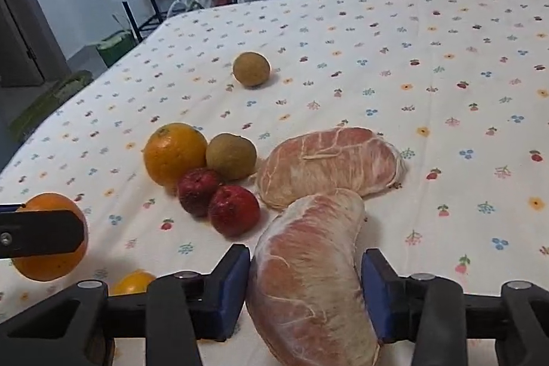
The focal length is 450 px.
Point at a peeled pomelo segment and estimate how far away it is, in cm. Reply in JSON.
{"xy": [340, 157], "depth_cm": 21.7}
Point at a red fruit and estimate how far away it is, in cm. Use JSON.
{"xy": [234, 209], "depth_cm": 20.8}
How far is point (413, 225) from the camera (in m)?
0.195
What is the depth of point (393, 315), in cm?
9.2
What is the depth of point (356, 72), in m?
0.308
